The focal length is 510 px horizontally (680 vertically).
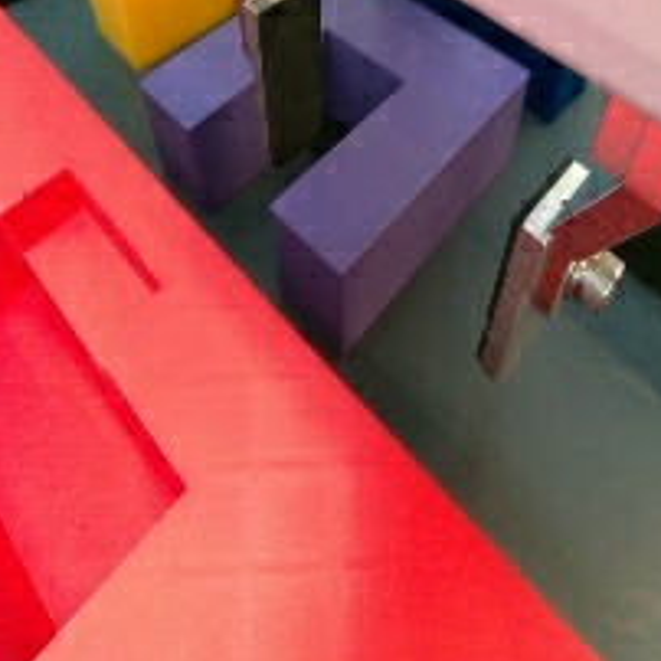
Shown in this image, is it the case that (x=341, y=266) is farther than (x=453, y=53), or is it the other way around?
(x=453, y=53)

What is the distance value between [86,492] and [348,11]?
0.158 metres

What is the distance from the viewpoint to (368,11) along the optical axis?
200mm

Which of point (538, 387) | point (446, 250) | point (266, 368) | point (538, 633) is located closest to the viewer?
point (538, 633)

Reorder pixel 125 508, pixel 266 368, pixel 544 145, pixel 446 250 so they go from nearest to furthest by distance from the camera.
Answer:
1. pixel 266 368
2. pixel 125 508
3. pixel 446 250
4. pixel 544 145

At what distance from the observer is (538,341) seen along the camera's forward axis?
16.4cm

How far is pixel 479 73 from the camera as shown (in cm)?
18.1

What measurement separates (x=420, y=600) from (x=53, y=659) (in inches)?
2.18

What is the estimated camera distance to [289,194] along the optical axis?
0.155 meters

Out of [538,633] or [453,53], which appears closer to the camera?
[538,633]

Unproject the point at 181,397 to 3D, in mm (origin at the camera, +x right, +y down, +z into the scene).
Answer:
(-28, 9, 97)

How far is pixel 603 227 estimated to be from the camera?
0.321 ft

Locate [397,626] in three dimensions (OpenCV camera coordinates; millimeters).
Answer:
(10, 34, 77)

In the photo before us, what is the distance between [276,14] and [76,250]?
7.3cm

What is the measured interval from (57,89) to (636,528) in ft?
0.594

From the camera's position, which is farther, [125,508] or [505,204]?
[505,204]

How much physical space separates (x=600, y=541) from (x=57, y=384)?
157 mm

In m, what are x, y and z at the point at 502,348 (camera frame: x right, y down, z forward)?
(0.043, 0.003, 0.125)

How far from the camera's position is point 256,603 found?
0.080 metres

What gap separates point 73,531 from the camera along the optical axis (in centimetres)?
13.2

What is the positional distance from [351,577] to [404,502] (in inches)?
0.51

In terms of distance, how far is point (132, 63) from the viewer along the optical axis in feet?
0.783

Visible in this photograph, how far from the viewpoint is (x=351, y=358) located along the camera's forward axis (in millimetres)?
164
